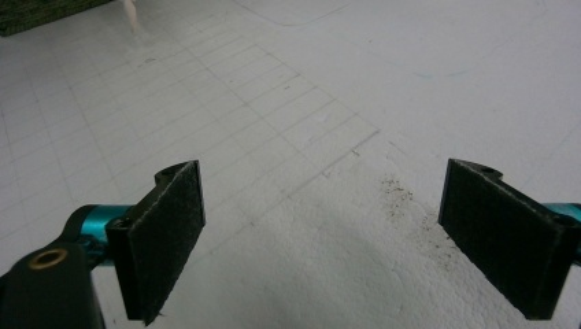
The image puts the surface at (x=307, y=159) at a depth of 0.17 meters.
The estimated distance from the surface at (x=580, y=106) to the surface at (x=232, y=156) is 0.22 meters.
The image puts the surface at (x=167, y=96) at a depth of 0.22 meters.
